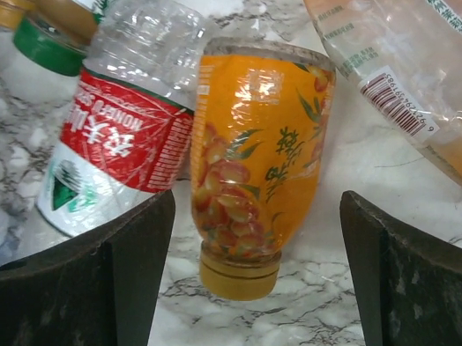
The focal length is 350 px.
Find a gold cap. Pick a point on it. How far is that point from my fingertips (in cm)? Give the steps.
Where the fingertips would meet: pixel (255, 201), depth ≈ 14.9 cm
Gold cap: pixel (232, 280), depth ≈ 15.8 cm
Forward = object depth − fingertip depth = 15.8 − 14.9 = 0.9 cm
Right of the fingertips ≈ -1.1 cm
Down from the fingertips ≈ 3.8 cm
Total distance = √(forward² + right² + down²) = √(0.9² + (-1.1)² + 3.8²) = 4.1 cm
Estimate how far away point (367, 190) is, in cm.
18.1
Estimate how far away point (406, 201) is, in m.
0.175
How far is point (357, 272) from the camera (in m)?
0.121
